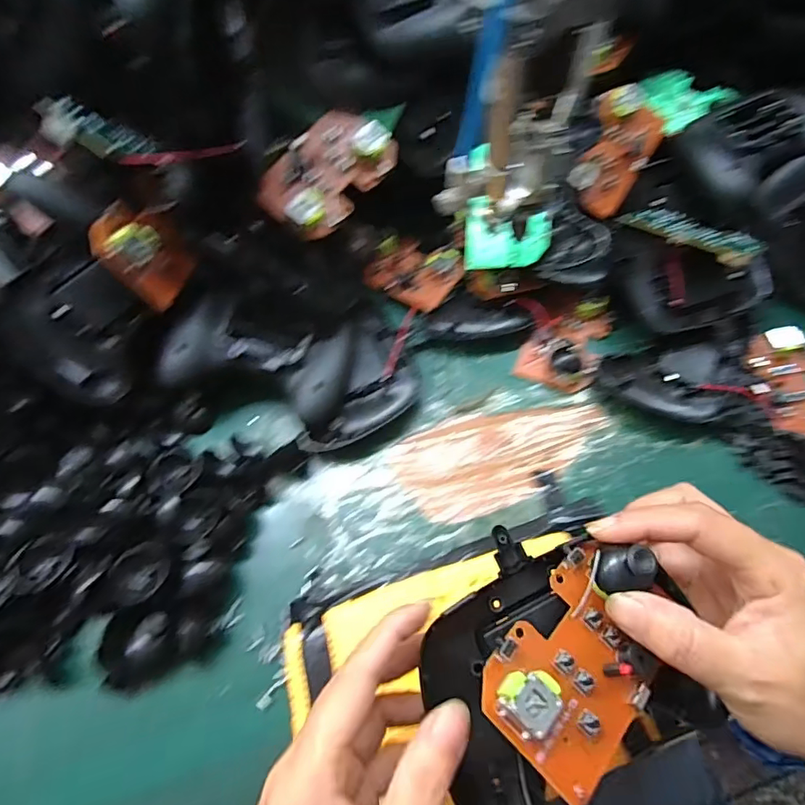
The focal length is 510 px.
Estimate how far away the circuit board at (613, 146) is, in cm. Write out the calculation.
Opposite edges: (643, 96), (578, 204)
Real size ≈ 9.7 cm
Size in the image = sqrt((643 - 578)^2 + (204 - 96)^2) = 126 px
Distance from the camera = focal length * real size / size in the image = 510 * 9.7 / 126 = 39.3 cm
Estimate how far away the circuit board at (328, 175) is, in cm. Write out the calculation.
Opposite edges: (375, 118), (280, 222)
Real size ≈ 9.7 cm
Size in the image = sqrt((375 - 280)^2 + (222 - 118)^2) = 141 px
Distance from the camera = focal length * real size / size in the image = 510 * 9.7 / 141 = 35.1 cm
